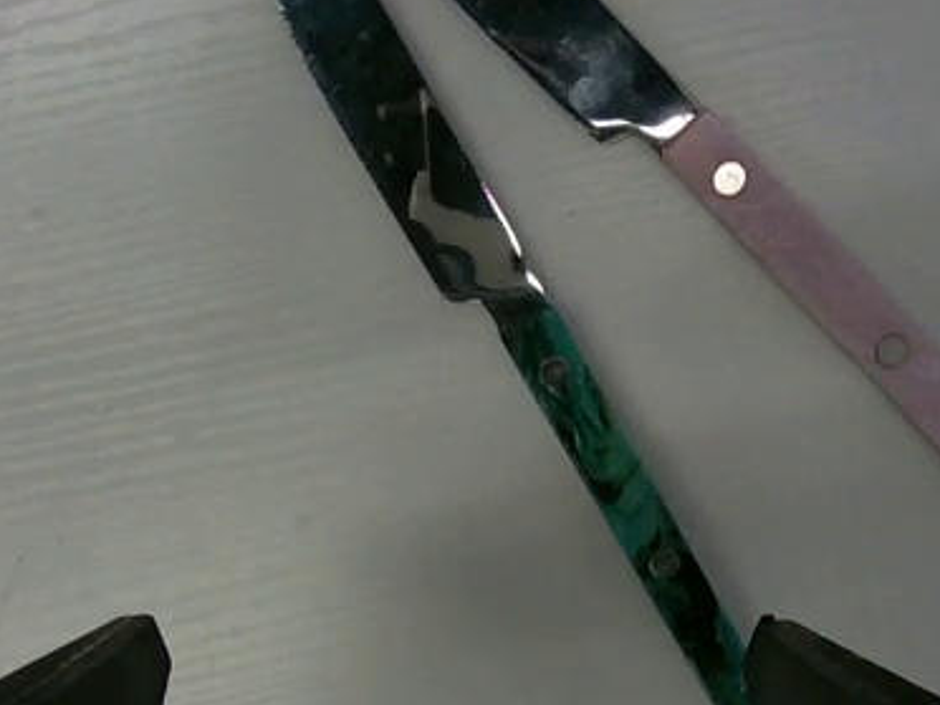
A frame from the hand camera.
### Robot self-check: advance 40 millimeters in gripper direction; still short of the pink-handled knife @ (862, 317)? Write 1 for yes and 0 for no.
1

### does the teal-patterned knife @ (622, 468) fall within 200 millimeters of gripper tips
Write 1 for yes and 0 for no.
1

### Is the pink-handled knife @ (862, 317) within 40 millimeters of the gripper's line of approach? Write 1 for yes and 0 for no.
0

